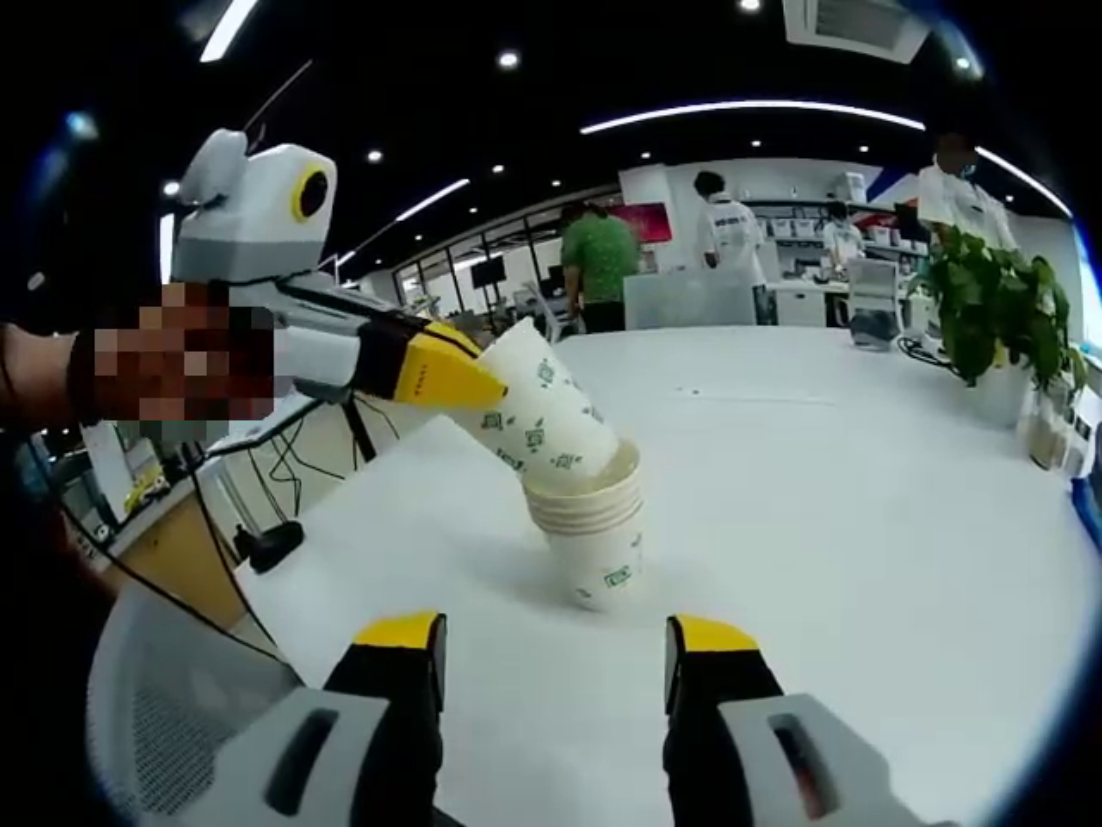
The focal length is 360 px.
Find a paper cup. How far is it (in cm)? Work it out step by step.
Location: (544, 429)
Edge pixels: (496, 453), (574, 382)
Size in the image = sqrt((574 - 496)**2 + (453 - 382)**2) = 105 px
Actual size ~ 5.5 cm
Depth = focal length * actual size / size in the image = 360 * 5.5 / 105 = 18.9 cm
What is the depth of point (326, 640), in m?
0.235
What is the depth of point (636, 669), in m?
0.185
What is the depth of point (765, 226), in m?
3.058
